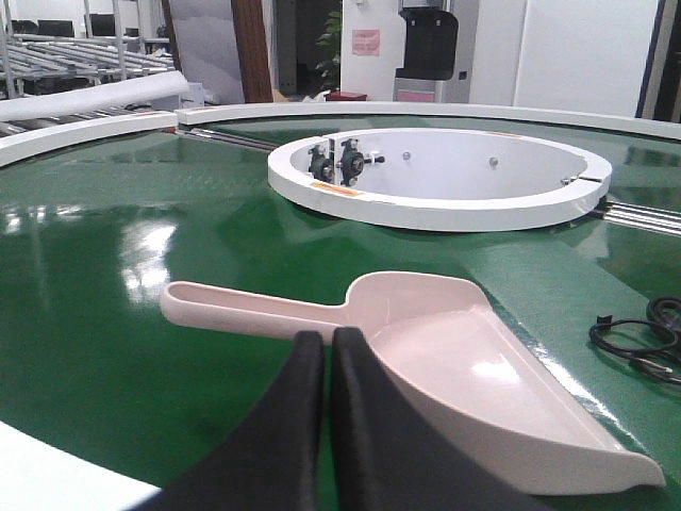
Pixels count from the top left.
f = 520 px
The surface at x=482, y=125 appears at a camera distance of 1.57 m.
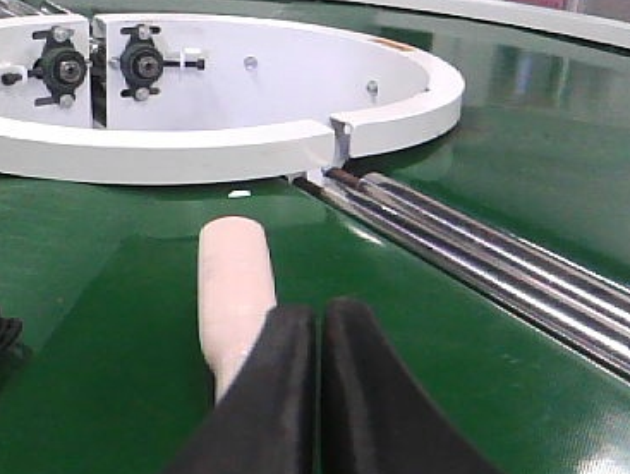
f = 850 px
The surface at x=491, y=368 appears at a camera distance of 0.48 m.
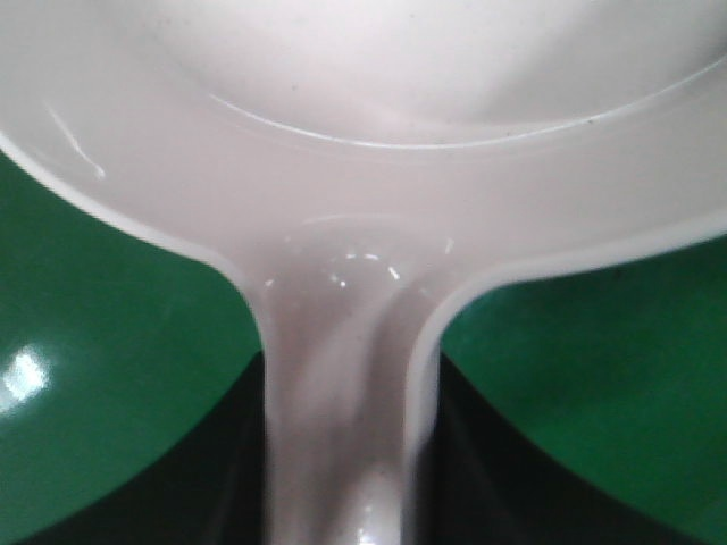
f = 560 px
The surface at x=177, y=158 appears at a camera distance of 0.14 m.
